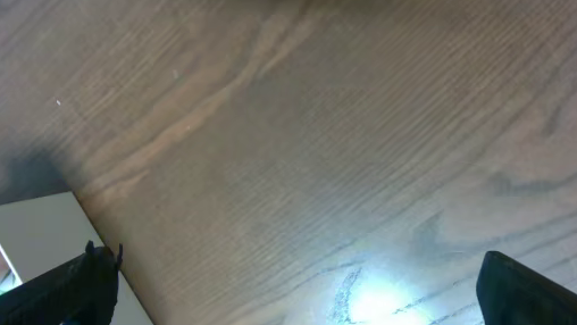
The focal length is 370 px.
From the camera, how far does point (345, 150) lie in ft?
1.01

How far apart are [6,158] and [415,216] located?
41.9 centimetres

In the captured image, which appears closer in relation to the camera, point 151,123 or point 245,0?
point 245,0

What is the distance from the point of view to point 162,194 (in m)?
0.35

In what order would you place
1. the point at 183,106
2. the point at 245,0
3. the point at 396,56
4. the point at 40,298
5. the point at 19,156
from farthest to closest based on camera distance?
the point at 19,156 > the point at 183,106 > the point at 245,0 > the point at 396,56 > the point at 40,298

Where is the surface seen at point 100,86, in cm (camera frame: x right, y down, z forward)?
(-18.4, -7.4, 36.1)

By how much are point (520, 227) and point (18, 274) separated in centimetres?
38.5

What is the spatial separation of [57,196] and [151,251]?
0.351ft

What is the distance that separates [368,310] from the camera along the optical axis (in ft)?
1.03

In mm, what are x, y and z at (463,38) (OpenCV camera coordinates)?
(136, -96, 277)

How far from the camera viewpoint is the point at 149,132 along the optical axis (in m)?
0.35

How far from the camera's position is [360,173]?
0.31 metres

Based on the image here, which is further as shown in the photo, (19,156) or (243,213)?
(19,156)

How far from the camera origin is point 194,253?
350 millimetres

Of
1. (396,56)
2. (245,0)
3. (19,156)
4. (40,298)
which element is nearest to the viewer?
(40,298)

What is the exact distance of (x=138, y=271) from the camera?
14.46 inches

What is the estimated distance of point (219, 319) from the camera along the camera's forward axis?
35.0cm

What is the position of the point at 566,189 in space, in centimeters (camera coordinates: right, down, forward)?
(20.7, 2.0, 26.9)

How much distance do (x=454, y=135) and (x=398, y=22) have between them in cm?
10.1

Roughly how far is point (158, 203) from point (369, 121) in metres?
0.21

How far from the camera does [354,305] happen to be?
317mm

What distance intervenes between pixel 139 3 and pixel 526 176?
14.42 inches

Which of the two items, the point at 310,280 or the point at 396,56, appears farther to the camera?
the point at 310,280
